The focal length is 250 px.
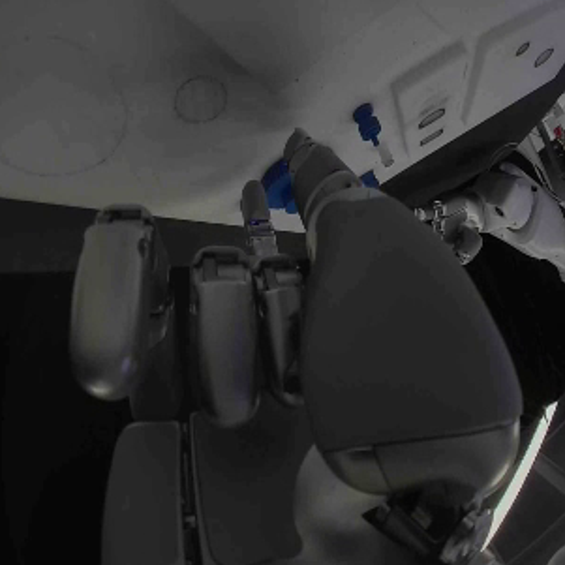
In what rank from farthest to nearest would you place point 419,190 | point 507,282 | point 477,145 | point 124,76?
point 507,282
point 419,190
point 477,145
point 124,76

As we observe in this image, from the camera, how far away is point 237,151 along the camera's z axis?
0.133 m

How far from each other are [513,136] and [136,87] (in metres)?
0.551

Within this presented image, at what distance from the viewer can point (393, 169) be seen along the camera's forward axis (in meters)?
0.249

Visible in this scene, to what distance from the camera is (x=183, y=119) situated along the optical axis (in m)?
0.097

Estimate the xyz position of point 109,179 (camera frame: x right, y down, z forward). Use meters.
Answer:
(-0.090, -0.038, 0.109)

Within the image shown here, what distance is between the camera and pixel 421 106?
0.437 feet

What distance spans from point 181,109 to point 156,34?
33 mm

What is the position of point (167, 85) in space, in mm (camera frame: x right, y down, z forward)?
(-46, -57, 78)

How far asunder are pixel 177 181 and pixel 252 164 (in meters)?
0.047

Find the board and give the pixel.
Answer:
(100, 8)

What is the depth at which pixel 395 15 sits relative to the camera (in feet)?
0.243

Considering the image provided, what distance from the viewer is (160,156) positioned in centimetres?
11.2

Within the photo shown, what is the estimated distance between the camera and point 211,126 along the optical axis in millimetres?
108

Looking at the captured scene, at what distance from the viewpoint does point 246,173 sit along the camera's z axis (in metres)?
0.158

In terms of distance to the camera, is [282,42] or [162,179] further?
[162,179]

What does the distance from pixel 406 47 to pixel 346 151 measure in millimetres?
87

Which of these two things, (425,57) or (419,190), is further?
(419,190)
